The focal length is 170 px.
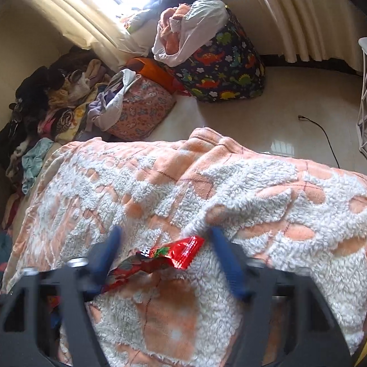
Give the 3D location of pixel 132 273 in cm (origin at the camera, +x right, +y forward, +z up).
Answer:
(-4.0, 12.1, -7.2)

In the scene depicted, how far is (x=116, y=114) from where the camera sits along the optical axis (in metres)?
0.981

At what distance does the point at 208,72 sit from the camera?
0.743 m

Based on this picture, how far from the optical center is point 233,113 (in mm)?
881

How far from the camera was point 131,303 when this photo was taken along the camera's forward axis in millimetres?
115

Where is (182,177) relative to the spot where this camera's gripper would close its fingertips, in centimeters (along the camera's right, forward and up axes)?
(1.0, 3.0, 4.3)

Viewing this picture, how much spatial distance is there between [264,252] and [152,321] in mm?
97

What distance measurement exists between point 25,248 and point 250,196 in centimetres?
61.1

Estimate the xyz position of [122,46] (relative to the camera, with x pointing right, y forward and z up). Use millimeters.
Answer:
(-457, 1012, 1113)

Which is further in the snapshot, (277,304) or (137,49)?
(137,49)

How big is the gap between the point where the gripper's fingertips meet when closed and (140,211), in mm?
43

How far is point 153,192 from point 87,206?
10.6 centimetres

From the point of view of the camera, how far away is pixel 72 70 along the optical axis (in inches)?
40.28

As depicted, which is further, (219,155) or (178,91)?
(178,91)

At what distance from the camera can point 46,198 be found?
0.365 metres

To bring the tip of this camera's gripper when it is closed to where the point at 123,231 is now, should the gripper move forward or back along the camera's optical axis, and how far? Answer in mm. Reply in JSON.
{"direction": "forward", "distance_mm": 26}

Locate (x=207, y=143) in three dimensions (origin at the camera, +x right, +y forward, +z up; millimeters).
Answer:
(25, 175, 41)

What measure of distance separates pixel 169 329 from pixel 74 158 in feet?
1.283

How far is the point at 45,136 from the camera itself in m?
1.094

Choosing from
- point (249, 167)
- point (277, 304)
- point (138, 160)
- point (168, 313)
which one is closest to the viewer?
point (277, 304)

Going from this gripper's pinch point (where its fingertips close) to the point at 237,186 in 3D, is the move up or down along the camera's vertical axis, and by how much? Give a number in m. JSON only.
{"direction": "up", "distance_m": 0.035}

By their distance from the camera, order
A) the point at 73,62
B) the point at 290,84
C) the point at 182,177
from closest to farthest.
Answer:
the point at 182,177 < the point at 290,84 < the point at 73,62

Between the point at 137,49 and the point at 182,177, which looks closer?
the point at 182,177

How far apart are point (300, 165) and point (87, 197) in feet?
0.809

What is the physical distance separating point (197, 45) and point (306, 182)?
0.783 m

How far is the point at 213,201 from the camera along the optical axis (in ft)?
0.423

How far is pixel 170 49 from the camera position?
666 mm
